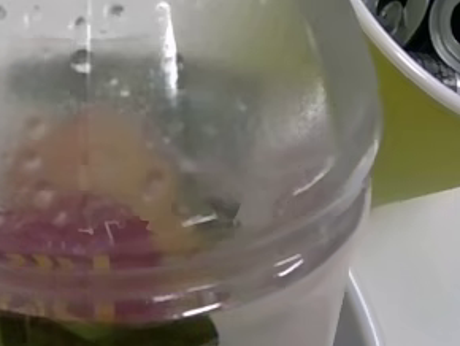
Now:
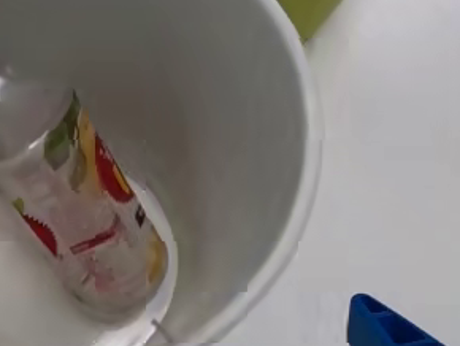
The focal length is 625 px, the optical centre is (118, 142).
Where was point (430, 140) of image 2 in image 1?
out of view
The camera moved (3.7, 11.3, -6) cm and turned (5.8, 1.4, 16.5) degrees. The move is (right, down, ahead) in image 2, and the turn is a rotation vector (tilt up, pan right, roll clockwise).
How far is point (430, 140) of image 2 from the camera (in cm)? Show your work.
In image 1: out of view, so can't triangulate
Depth by eye ~ 47.8 cm
